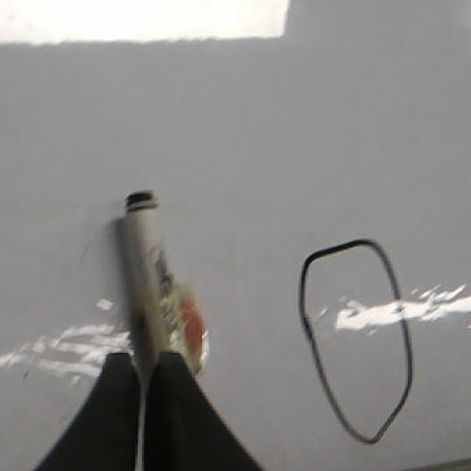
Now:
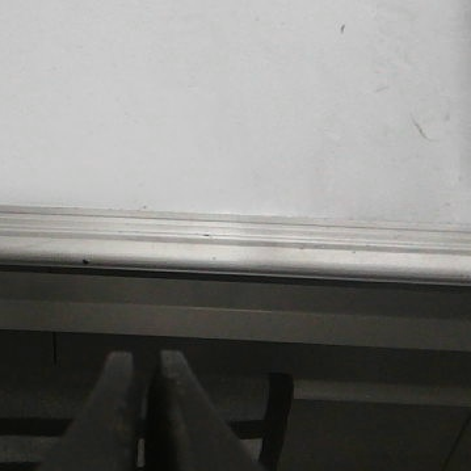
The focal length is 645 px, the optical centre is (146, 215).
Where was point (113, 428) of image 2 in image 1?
on the gripper
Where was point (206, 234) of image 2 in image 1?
out of view
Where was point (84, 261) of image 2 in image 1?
out of view
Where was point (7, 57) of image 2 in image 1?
out of view
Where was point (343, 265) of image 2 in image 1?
out of view
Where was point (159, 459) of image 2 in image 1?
on the gripper
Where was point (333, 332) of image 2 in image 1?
out of view
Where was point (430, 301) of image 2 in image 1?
out of view
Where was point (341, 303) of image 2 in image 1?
out of view
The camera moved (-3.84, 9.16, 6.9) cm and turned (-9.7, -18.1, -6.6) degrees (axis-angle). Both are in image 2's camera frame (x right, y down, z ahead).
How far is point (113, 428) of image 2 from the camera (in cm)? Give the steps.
In image 1: it moves with the camera, so can't triangulate
Depth by eye ≈ 8.5 cm
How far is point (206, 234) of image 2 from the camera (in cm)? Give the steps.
In image 1: out of view, so can't triangulate
Depth by eye ≈ 23.1 cm
